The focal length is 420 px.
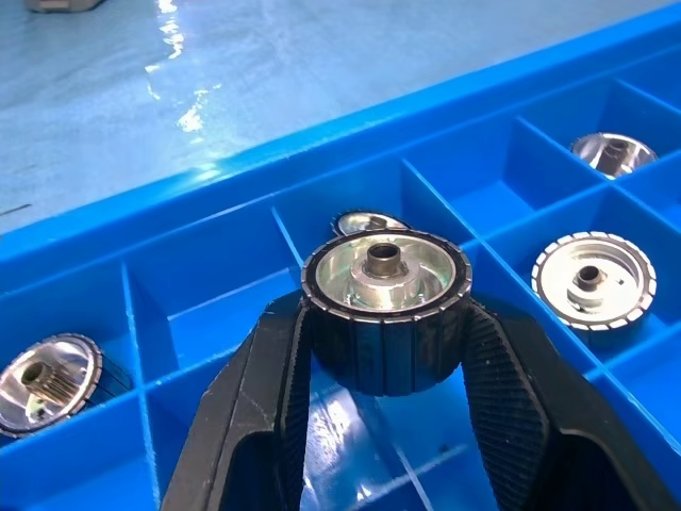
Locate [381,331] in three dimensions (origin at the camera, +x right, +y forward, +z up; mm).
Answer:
(9, 78, -14)

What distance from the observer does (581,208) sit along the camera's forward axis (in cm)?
16.2

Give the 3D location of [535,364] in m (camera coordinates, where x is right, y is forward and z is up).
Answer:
(0.032, 0.067, -0.017)

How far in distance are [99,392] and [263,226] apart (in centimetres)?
8.1

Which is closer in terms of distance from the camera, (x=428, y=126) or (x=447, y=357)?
(x=447, y=357)

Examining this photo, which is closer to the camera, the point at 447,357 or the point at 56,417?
the point at 447,357

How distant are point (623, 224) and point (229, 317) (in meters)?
0.161

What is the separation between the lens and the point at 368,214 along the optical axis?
0.552 ft

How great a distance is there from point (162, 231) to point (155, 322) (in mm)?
35

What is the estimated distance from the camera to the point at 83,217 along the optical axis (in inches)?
5.41

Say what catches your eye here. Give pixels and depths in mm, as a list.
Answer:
- held roller (385,302): 83 mm

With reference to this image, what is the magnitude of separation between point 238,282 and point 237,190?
0.150 feet

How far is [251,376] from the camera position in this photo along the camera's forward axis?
6.7 centimetres

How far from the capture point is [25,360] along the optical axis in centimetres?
14.5

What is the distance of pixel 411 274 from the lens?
0.088 metres

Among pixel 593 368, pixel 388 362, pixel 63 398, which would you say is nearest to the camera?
pixel 388 362

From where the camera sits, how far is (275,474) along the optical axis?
0.062 m

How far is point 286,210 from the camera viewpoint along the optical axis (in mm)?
158
